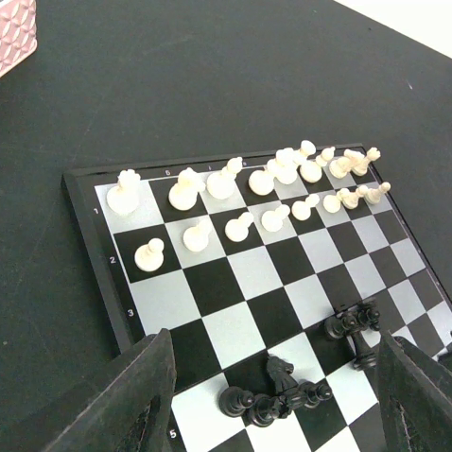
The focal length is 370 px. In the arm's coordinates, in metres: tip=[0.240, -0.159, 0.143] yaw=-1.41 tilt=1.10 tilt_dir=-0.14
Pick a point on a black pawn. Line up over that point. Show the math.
Black pawn: at (236, 400)
Spot straight below the gripper: (146, 408)
Gap right in the picture ≈ 0.040 m
Gap up in the picture ≈ 0.005 m
Picture right, in the arm's axes = (cos(yaw), sin(yaw)) = (cos(-1.41), sin(-1.41)) = (0.160, -0.987)
Picture up, in the arm's axes = (-sin(yaw), cos(yaw)) = (0.987, 0.160)
Move = gap right · picture right + gap up · picture up = 0.040 · (0.160, -0.987) + 0.005 · (0.987, 0.160) = (0.011, -0.039) m
Goal = tip + move = (0.240, -0.159) + (0.011, -0.039) = (0.251, -0.198) m
Distance to move = √(0.011² + (-0.039)²) = 0.041 m
Lined up to begin with (within 0.02 m)? 0.041 ≥ 0.02, so no
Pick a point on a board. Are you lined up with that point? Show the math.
Board: at (236, 303)
Spot straight below the gripper: (146, 408)
Gap right in the picture ≈ 0.039 m
Gap up in the picture ≈ 0.061 m
Picture right, in the arm's axes = (cos(yaw), sin(yaw)) = (cos(-1.41), sin(-1.41)) = (0.160, -0.987)
Picture up, in the arm's axes = (-sin(yaw), cos(yaw)) = (0.987, 0.160)
Move = gap right · picture right + gap up · picture up = 0.039 · (0.160, -0.987) + 0.061 · (0.987, 0.160) = (0.066, -0.029) m
Goal = tip + move = (0.240, -0.159) + (0.066, -0.029) = (0.306, -0.188) m
Distance to move = √(0.066² + (-0.029)²) = 0.072 m
Lined up (within 0.02 m)? 0.072 ≥ 0.02, so no
